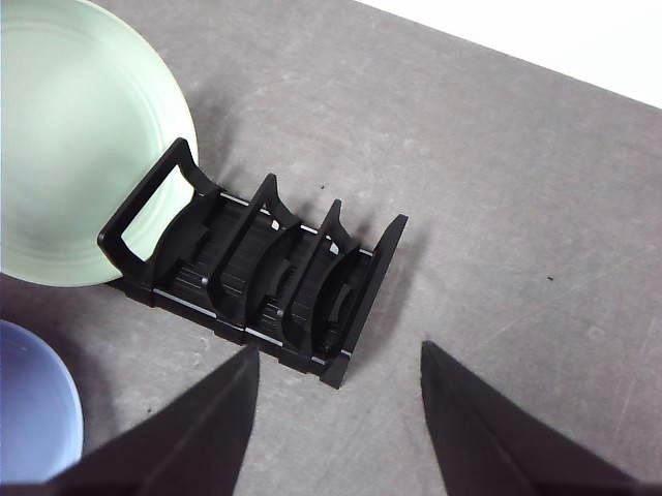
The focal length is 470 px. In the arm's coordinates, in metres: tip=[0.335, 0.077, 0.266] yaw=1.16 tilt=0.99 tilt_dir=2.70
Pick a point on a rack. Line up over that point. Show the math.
Rack: at (258, 274)
Where the gripper would land: (319, 491)
Gap right in the image ≈ -0.054 m
Gap up in the image ≈ 0.147 m
Image right, in the arm's axes = (cos(yaw), sin(yaw)) = (cos(1.16), sin(1.16)) = (0.399, 0.917)
Image up, in the arm's axes = (-sin(yaw), cos(yaw)) = (-0.917, 0.399)
Move = gap right · image right + gap up · image up = -0.054 · (0.399, 0.917) + 0.147 · (-0.917, 0.399) = (-0.156, 0.009) m
New position = tip + move = (0.335, 0.077) + (-0.156, 0.009) = (0.179, 0.086) m
Distance to move = √((-0.156)² + 0.009²) = 0.156 m
Lined up before the move (within 0.02 m)? 0.156 ≥ 0.02, so no
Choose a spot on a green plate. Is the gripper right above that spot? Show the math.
Green plate: at (73, 135)
Where the gripper would land: (319, 491)
Gap right in the image ≈ -0.190 m
Gap up in the image ≈ 0.219 m
Image right, in the arm's axes = (cos(yaw), sin(yaw)) = (cos(1.16), sin(1.16)) = (0.399, 0.917)
Image up, in the arm's axes = (-sin(yaw), cos(yaw)) = (-0.917, 0.399)
Move = gap right · image right + gap up · image up = -0.190 · (0.399, 0.917) + 0.219 · (-0.917, 0.399) = (-0.277, -0.087) m
New position = tip + move = (0.335, 0.077) + (-0.277, -0.087) = (0.058, -0.010) m
Distance to move = √((-0.277)² + (-0.087)²) = 0.290 m
Lined up (within 0.02 m)? 0.290 ≥ 0.02, so no
